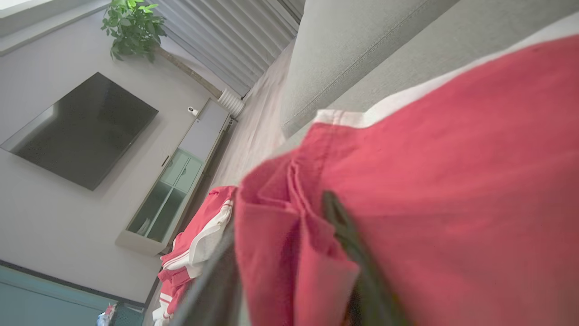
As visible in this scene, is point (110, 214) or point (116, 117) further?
point (116, 117)

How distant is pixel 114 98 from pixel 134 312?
2162mm

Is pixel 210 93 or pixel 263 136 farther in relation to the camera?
pixel 210 93

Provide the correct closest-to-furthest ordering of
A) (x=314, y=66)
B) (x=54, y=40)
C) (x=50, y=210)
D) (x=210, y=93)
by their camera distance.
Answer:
(x=314, y=66) → (x=50, y=210) → (x=54, y=40) → (x=210, y=93)

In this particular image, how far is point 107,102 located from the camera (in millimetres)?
2308

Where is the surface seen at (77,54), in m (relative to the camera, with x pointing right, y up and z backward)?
(-2.368, 1.413, -2.360)

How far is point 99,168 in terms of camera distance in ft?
6.64

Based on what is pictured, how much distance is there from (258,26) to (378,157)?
3813 mm

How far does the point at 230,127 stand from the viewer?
335.2 centimetres

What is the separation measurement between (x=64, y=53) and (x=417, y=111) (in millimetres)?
3554

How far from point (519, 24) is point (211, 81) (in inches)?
157.29

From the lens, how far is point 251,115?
8.858 ft

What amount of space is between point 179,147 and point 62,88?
1.28m

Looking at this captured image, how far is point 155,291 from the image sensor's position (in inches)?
77.80

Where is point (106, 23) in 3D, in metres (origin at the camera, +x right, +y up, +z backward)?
(-2.193, 1.885, -2.541)

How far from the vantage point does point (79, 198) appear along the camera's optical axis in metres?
1.89

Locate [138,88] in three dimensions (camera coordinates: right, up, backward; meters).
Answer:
(-1.873, 1.155, -2.714)

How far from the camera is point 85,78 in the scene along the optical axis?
2.33m

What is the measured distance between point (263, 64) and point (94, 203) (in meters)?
2.96

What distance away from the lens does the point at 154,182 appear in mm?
2069

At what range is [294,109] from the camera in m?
0.55

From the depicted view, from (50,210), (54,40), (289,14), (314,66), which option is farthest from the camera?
(289,14)

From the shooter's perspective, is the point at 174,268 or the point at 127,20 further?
the point at 127,20
